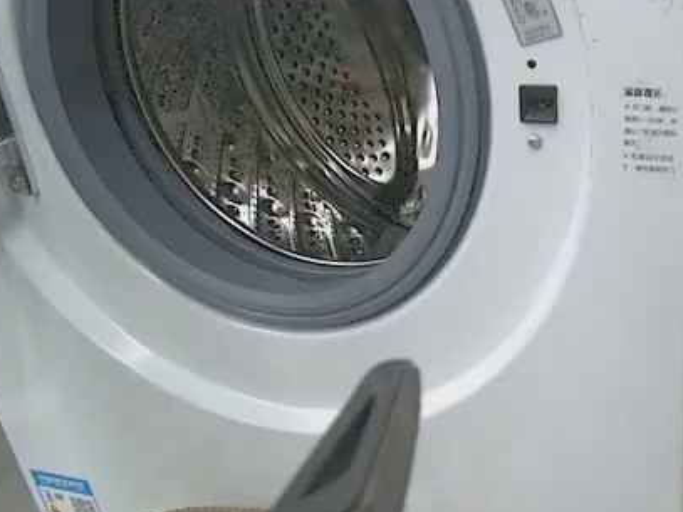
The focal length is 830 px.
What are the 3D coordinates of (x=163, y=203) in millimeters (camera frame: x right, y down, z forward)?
(-130, -38, 690)

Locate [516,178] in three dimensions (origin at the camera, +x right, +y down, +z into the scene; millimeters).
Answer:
(103, -48, 492)

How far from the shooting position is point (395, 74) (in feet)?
2.869

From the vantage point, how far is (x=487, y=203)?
1.668 feet

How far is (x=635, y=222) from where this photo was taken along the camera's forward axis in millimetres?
443

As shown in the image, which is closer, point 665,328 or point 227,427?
point 665,328

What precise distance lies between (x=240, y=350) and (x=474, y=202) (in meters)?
0.235

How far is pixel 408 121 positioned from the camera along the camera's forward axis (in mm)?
901

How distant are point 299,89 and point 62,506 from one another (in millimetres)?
450

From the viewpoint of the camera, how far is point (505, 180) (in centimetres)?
49.6

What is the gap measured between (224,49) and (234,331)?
0.265m

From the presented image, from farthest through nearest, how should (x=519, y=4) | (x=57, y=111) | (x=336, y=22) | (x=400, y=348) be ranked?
(x=336, y=22), (x=57, y=111), (x=400, y=348), (x=519, y=4)

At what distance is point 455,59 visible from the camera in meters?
0.483

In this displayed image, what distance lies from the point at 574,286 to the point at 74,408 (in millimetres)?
464

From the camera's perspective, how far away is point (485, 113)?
0.492 m

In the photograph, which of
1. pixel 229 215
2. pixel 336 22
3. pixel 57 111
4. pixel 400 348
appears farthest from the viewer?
pixel 336 22

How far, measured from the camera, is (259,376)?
660mm

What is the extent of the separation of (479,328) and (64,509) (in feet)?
1.585

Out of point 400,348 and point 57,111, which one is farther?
point 57,111

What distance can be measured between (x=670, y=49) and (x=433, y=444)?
31.2 centimetres

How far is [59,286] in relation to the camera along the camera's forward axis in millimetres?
712

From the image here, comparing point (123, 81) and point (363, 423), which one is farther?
point (123, 81)

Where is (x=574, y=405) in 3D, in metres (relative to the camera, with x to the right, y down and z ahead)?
(0.147, 0.095, 0.510)
